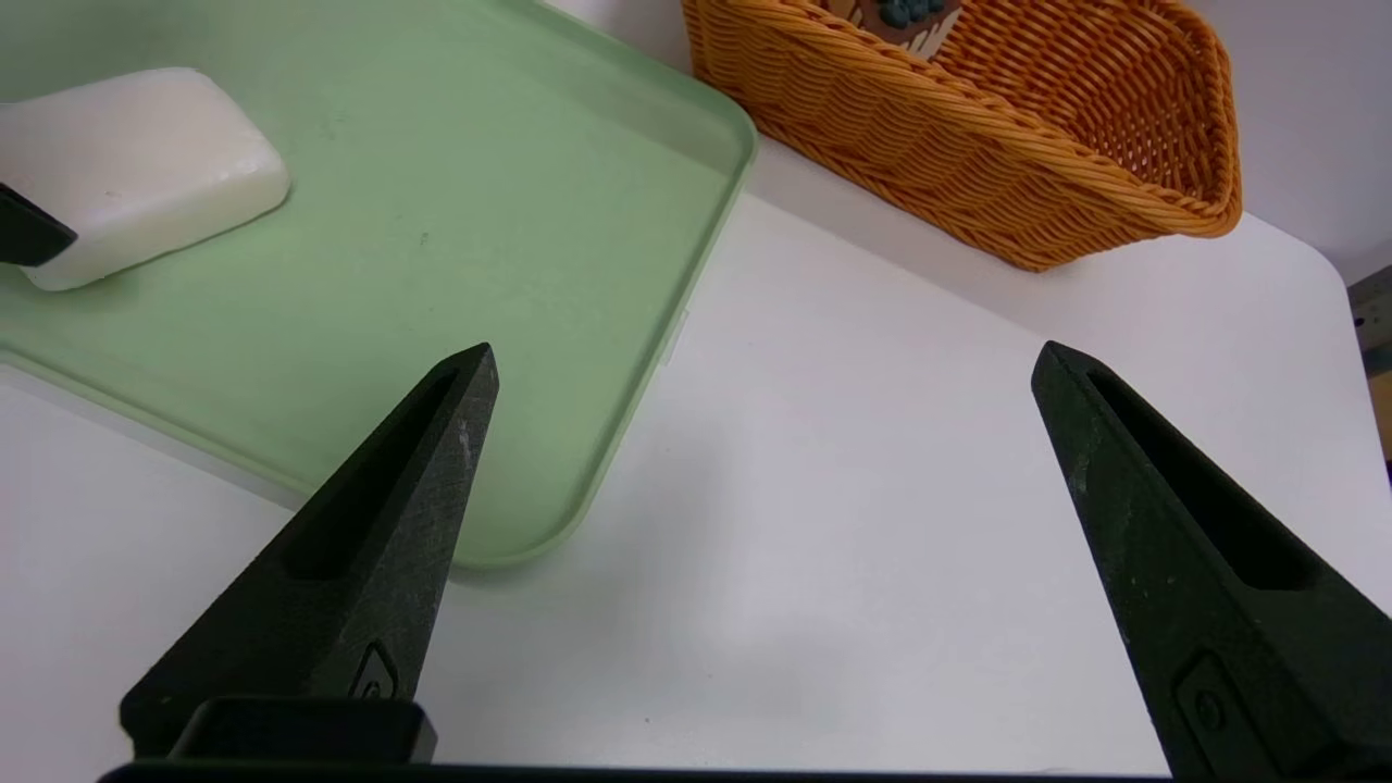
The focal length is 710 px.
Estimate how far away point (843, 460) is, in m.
0.295
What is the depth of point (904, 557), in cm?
28.2
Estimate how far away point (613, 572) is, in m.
0.247
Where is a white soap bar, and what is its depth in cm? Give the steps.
Position in the image: (137, 156)
Endpoints: (117, 78), (164, 252)
Apparent size = √((164 − 117)² + (252 − 78)²) = 180 px
Actual size ≈ 6.5 cm
Distance = focal length × actual size ÷ apparent size = 710 × 6.5 ÷ 180 = 25.6 cm
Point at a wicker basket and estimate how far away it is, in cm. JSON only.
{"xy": [1046, 139], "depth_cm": 29.3}
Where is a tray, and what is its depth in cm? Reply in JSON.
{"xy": [519, 164], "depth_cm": 31.8}
